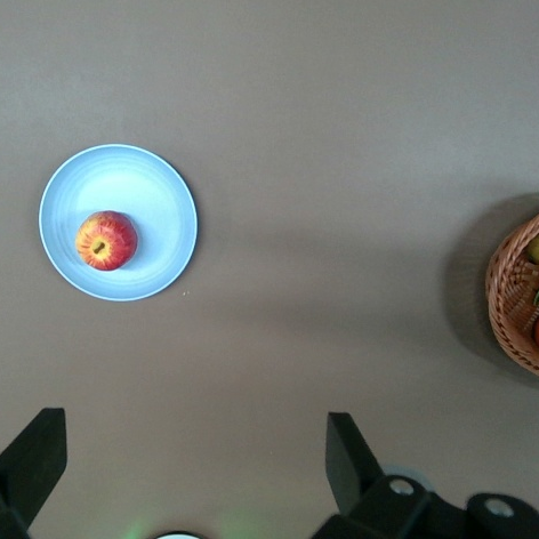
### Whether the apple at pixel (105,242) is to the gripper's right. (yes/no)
no

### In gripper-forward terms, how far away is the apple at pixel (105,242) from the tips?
14.4 in

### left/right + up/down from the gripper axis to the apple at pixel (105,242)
left: 5.2 in, up: 2.5 in

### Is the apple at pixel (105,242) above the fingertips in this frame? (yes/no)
yes

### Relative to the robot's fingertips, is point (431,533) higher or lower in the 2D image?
lower

